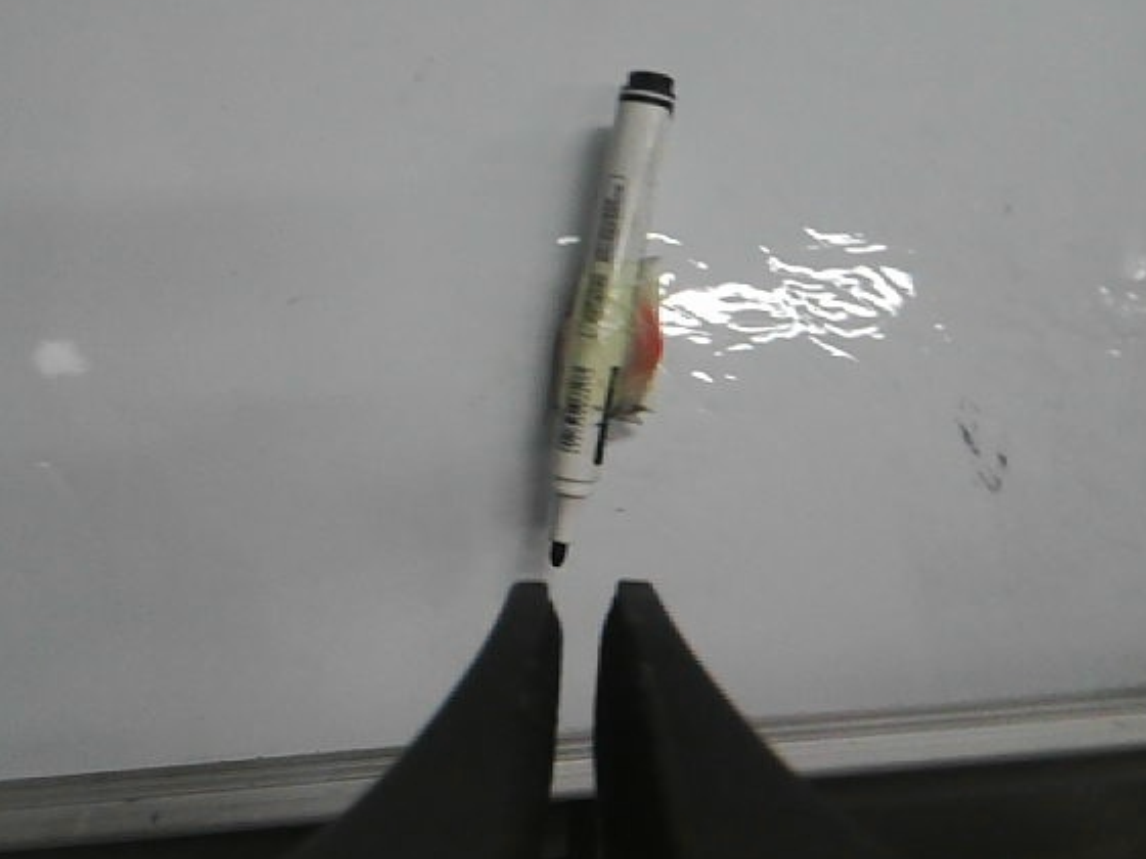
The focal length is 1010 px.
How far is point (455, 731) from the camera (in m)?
0.08
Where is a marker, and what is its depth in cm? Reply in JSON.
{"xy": [602, 315], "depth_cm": 26.7}
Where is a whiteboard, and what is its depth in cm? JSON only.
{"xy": [260, 172], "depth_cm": 28.0}
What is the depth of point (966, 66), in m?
0.30
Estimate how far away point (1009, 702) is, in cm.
31.8
